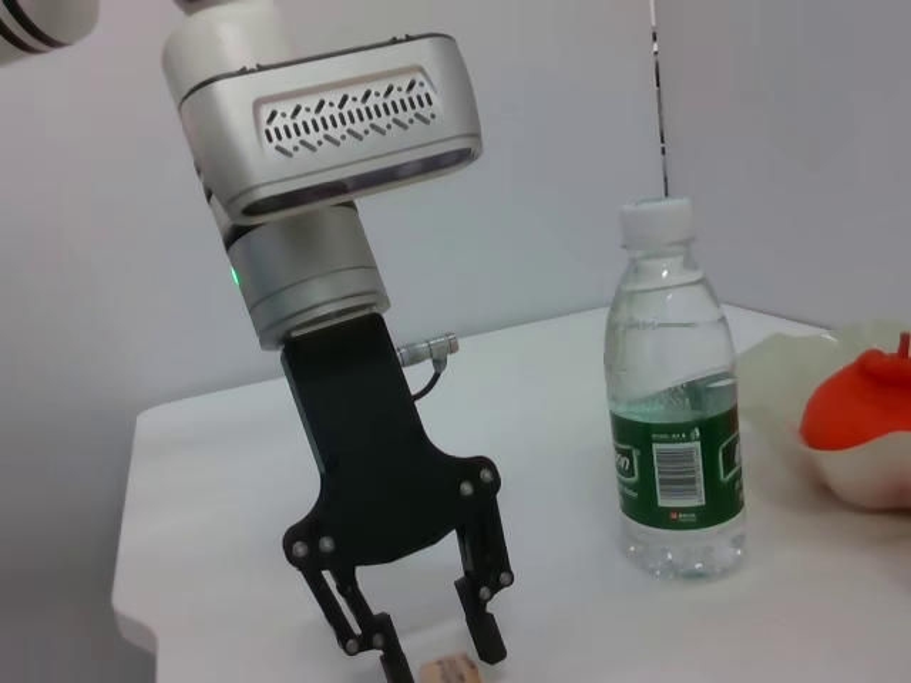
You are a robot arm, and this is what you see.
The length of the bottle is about 0.18m.
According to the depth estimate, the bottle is 0.39m from the camera.
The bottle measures 0.06m across.
